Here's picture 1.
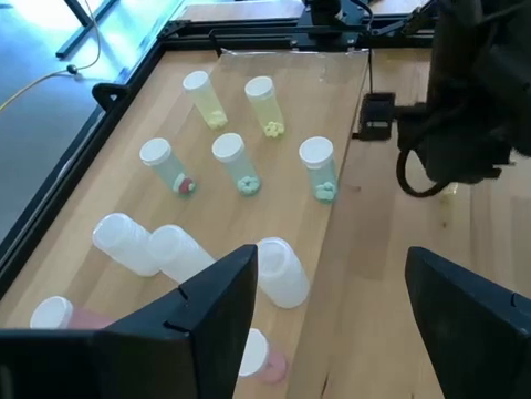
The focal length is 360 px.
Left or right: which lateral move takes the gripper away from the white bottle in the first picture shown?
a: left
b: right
b
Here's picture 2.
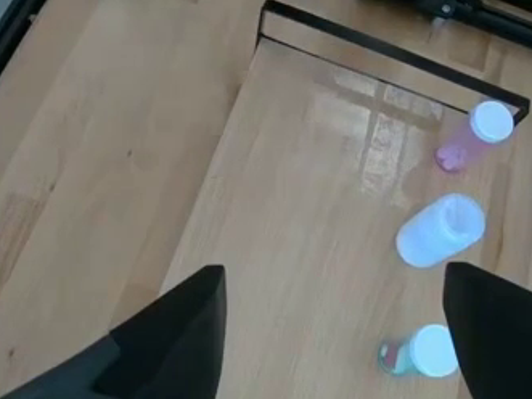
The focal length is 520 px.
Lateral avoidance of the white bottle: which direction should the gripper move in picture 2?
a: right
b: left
b
